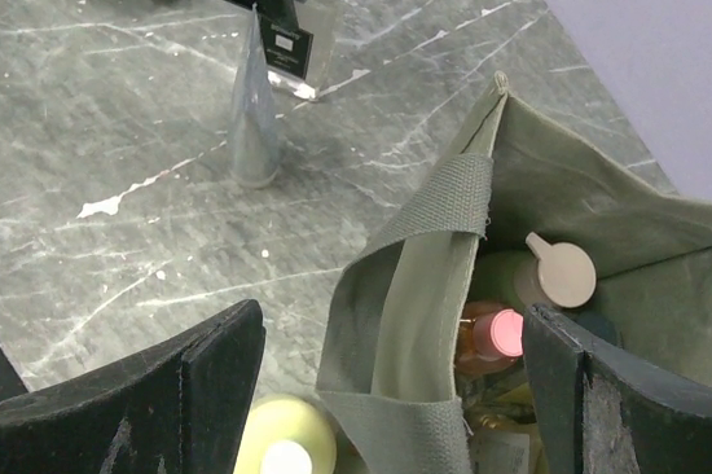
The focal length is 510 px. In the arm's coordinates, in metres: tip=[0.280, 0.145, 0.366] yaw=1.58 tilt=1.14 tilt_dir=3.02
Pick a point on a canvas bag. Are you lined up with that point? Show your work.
Canvas bag: at (685, 266)
Where the gripper would land if lowered straight down: (323, 344)
Error right in the picture ≈ 0.246 m
Error up in the picture ≈ 0.055 m
Picture right, in the arm's axes = (cos(yaw), sin(yaw)) = (cos(1.58), sin(1.58)) = (-0.009, 1.000)
Picture up, in the arm's axes = (-sin(yaw), cos(yaw)) = (-1.000, -0.009)
Move = error right * picture right + error up * picture up = 0.246 * (-0.009, 1.000) + 0.055 * (-1.000, -0.009) = (-0.057, 0.246) m
New position = tip + move = (0.280, 0.145) + (-0.057, 0.246) = (0.223, 0.391) m
Length of the move = sqrt((-0.057)^2 + 0.246^2) = 0.253 m
Lined up (within 0.02 m)? 0.253 >= 0.02, so no
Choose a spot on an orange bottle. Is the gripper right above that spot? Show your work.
Orange bottle: at (489, 347)
Where the gripper would land if lowered straight down: (323, 344)
Error right in the picture ≈ 0.101 m
Error up in the picture ≈ -0.003 m
Picture right, in the arm's axes = (cos(yaw), sin(yaw)) = (cos(1.58), sin(1.58)) = (-0.009, 1.000)
Picture up, in the arm's axes = (-sin(yaw), cos(yaw)) = (-1.000, -0.009)
Move = error right * picture right + error up * picture up = 0.101 * (-0.009, 1.000) + (-0.003) * (-1.000, -0.009) = (0.002, 0.101) m
New position = tip + move = (0.280, 0.145) + (0.002, 0.101) = (0.282, 0.246) m
Length of the move = sqrt(0.002^2 + 0.101^2) = 0.101 m
Lined up (within 0.02 m)? 0.101 >= 0.02, so no
